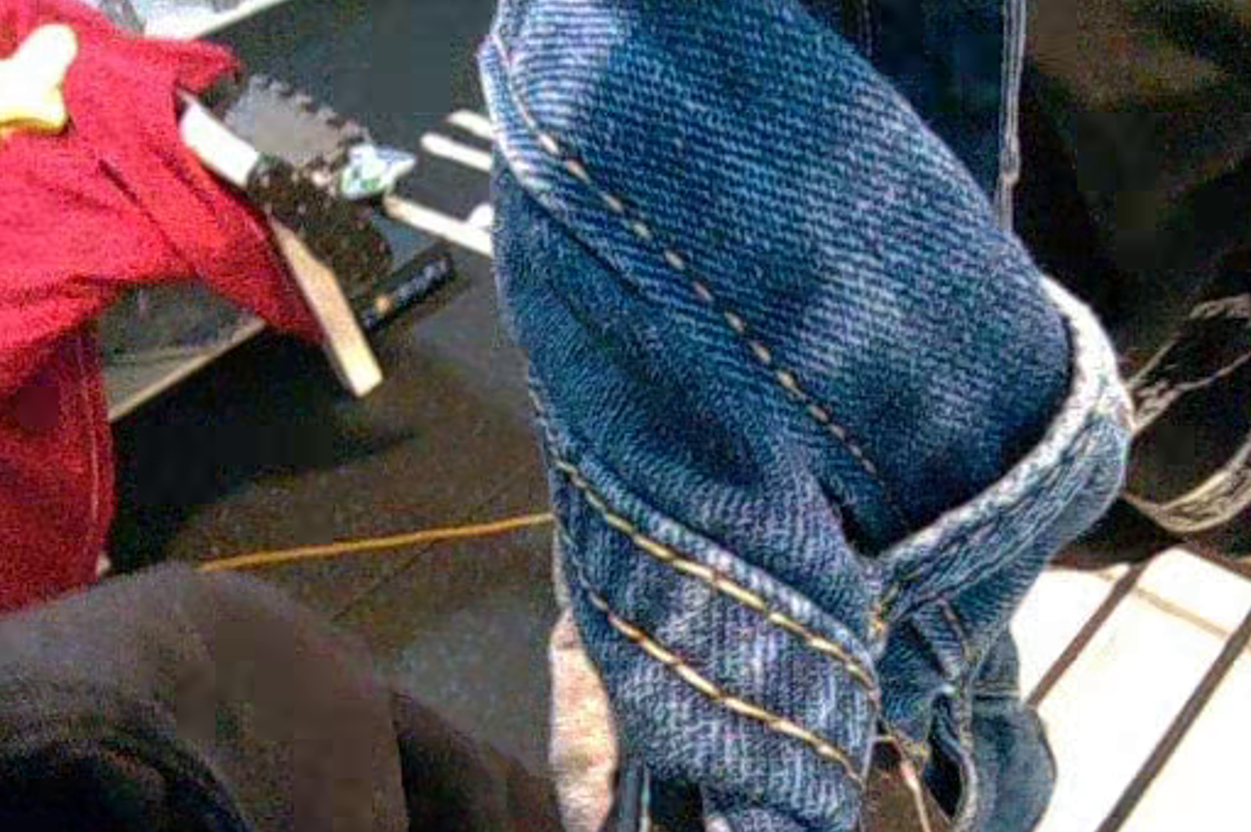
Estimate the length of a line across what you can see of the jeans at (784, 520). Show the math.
True size ≈ 5.0 cm
Edge pixels: (564, 570), (1130, 443)
Size in the image = √((1130 - 564)² + (570 - 443)²) = 580 px
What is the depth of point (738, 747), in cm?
7.4
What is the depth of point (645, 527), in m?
0.079
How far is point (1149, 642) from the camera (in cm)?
104.5
